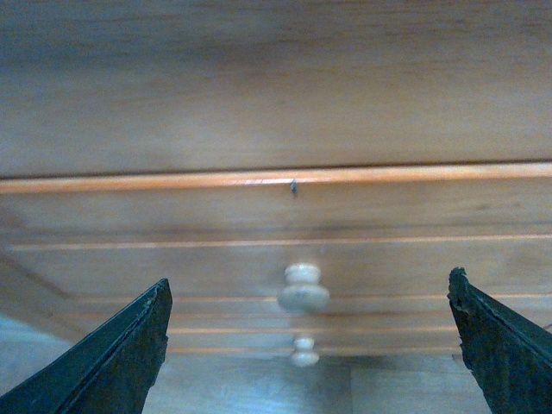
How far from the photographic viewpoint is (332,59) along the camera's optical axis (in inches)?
3.11

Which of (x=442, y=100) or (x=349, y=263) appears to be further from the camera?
(x=349, y=263)

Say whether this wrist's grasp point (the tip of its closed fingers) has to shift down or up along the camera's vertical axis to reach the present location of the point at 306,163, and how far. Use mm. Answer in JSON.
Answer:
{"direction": "up", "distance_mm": 38}

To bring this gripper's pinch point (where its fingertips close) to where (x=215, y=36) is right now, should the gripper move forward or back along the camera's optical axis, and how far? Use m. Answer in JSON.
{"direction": "back", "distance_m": 0.026}

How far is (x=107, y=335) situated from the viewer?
2.91 inches

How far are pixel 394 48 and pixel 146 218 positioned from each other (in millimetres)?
104

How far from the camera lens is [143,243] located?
0.15 meters

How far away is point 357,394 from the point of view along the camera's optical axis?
1.438 ft

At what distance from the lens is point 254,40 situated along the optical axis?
75mm

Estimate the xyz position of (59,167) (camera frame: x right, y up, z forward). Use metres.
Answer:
(-0.073, 0.015, 0.115)

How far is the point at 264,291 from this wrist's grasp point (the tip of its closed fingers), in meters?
0.09

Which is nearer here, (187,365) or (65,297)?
(65,297)

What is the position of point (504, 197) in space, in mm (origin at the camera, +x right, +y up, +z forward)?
(79, 5, 118)

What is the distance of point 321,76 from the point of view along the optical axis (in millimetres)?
83

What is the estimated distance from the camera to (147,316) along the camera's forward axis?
0.272 feet

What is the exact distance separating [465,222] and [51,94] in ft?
0.47

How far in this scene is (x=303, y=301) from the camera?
17.4 centimetres

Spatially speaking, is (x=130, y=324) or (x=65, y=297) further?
(x=65, y=297)

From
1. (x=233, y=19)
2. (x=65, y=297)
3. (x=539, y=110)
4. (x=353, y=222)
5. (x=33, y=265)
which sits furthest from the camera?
(x=65, y=297)

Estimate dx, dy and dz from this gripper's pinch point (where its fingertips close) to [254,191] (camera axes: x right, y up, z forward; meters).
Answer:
(-0.016, 0.029, 0.018)

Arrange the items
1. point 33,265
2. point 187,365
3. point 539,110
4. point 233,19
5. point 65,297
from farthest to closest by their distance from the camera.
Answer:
point 187,365 → point 65,297 → point 33,265 → point 539,110 → point 233,19

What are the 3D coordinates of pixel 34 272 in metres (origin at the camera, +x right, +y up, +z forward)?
(-0.130, -0.033, 0.183)

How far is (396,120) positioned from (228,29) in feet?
0.17

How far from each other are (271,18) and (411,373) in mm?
486

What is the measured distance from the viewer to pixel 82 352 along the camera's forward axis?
0.07 metres

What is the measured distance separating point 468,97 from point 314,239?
7.6cm

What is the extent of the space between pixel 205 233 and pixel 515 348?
107mm
